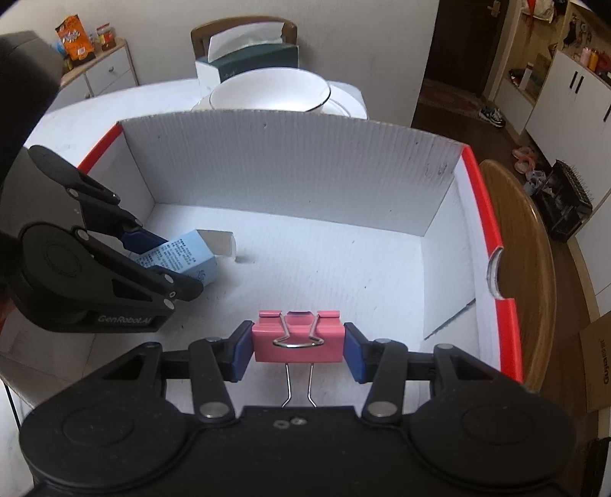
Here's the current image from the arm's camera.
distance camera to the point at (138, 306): 0.111 m
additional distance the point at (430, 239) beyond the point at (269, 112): 0.051 m
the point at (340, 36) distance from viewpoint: 0.813 m
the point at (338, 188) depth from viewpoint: 0.219 m
